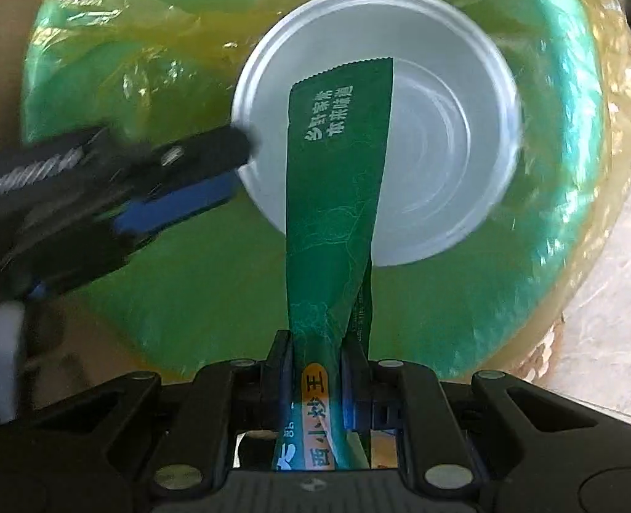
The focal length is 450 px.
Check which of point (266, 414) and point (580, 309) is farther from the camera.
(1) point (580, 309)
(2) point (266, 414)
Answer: (1) point (580, 309)
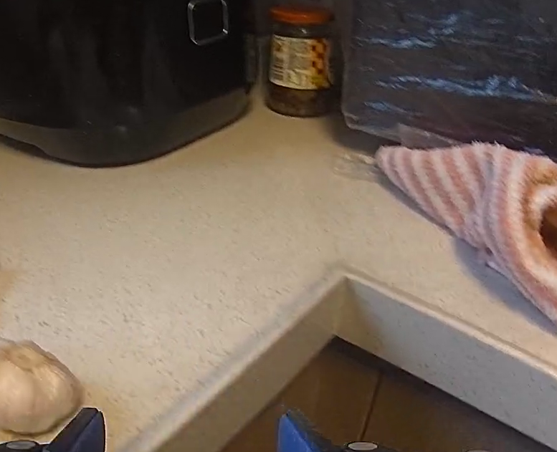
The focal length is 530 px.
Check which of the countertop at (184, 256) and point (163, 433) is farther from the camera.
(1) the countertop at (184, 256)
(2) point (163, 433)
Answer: (1) the countertop at (184, 256)
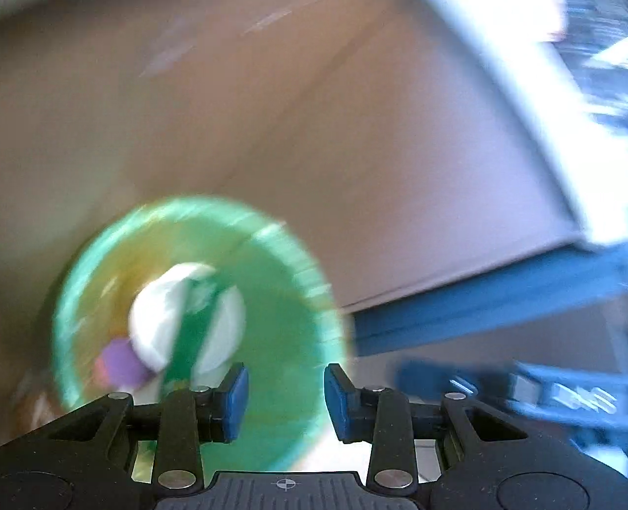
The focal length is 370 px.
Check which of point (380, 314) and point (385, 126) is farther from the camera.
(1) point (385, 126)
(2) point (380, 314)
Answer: (2) point (380, 314)
